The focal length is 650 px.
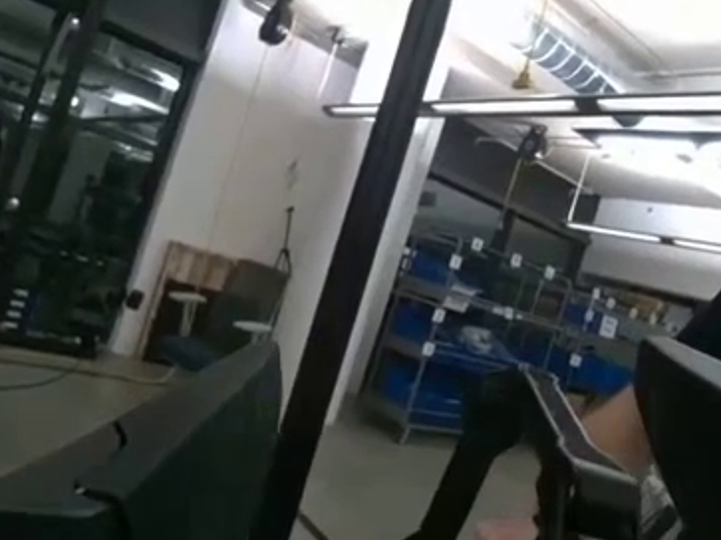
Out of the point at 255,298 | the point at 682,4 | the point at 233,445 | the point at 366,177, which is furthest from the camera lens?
the point at 255,298

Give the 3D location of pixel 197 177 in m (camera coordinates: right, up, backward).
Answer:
(-1.149, 0.660, -4.676)

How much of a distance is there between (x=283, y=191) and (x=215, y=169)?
0.499 metres

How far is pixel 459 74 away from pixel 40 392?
324.8 centimetres

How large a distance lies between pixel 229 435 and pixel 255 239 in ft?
15.412

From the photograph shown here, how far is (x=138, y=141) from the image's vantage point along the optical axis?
466.0 centimetres

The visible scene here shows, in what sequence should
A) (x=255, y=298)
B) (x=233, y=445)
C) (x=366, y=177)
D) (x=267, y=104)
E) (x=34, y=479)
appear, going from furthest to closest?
(x=267, y=104) > (x=255, y=298) > (x=366, y=177) > (x=233, y=445) > (x=34, y=479)

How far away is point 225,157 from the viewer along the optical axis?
4.706 m

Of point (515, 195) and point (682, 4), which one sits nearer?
point (682, 4)

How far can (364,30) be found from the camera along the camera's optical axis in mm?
4859

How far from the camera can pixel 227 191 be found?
4.710 metres

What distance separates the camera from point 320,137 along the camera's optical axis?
192.68 inches

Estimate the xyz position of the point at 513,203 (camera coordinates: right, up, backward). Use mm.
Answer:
(1278, 553, -5269)

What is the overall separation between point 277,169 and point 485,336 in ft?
6.797

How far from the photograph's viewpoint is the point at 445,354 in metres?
4.983

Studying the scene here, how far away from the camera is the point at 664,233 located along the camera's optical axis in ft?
16.016

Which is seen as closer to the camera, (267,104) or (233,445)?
(233,445)

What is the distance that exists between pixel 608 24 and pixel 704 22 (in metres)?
0.496

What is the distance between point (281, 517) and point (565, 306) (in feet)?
15.890

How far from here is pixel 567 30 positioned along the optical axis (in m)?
3.483

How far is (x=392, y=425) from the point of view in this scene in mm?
5119

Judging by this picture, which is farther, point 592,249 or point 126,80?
point 592,249

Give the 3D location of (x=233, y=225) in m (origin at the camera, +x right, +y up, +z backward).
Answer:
(-0.903, 0.323, -4.714)
